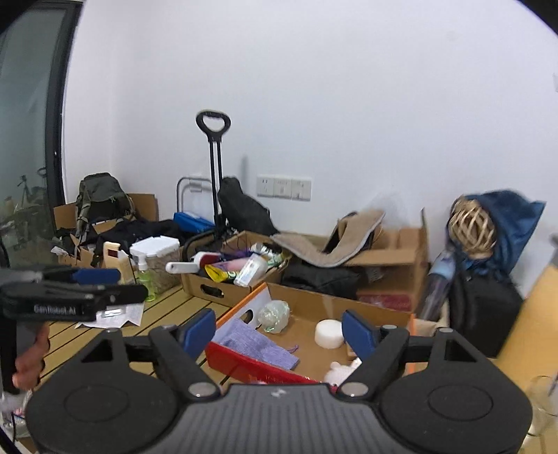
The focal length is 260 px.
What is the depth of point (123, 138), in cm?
140.8
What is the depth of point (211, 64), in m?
1.016
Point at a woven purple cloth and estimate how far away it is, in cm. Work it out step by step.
Pixel: (243, 339)
Edges: (228, 331), (296, 365)
Span in the image = √((296 − 228)² + (365 − 331)²) = 76 px
Actual span ≈ 13.0 cm
Depth = focal length × actual span ÷ span in the image = 260 × 13.0 ÷ 76 = 44.5 cm
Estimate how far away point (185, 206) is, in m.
1.353
